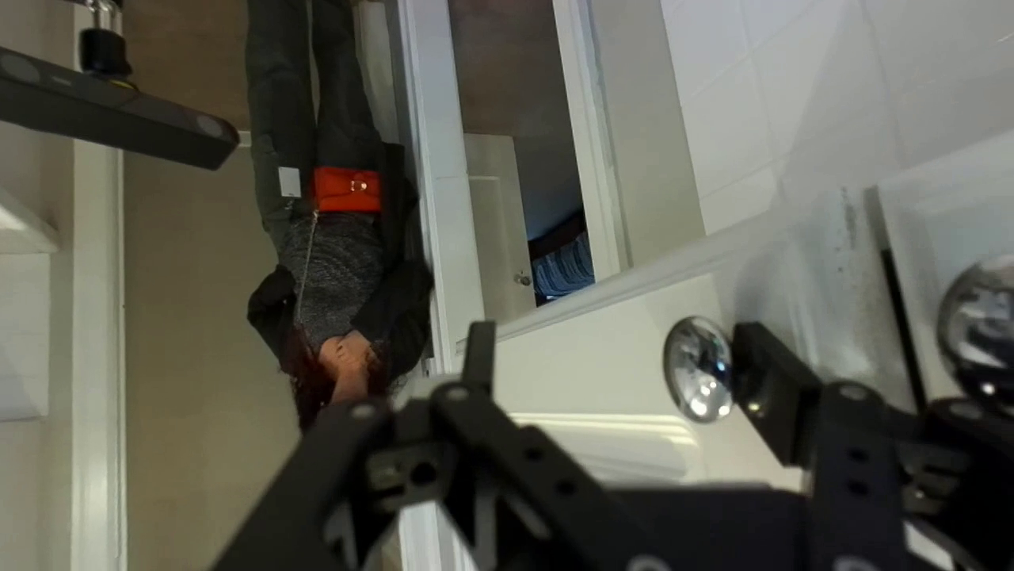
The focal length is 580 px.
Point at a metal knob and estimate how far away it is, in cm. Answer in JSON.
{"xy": [697, 369], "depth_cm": 17.5}
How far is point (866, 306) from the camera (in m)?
0.154
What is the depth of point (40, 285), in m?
1.638
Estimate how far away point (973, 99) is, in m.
0.410
